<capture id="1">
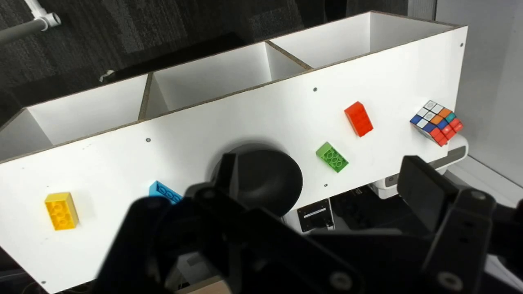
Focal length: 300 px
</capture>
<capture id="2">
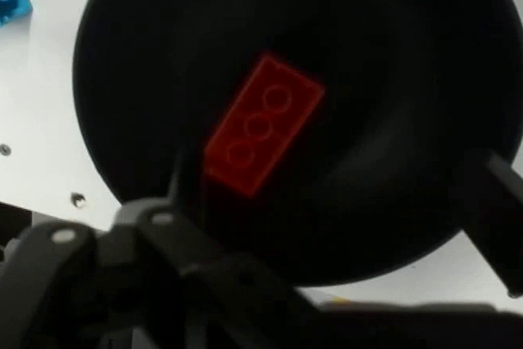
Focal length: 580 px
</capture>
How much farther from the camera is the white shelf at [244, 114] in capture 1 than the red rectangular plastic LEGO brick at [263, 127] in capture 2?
262mm
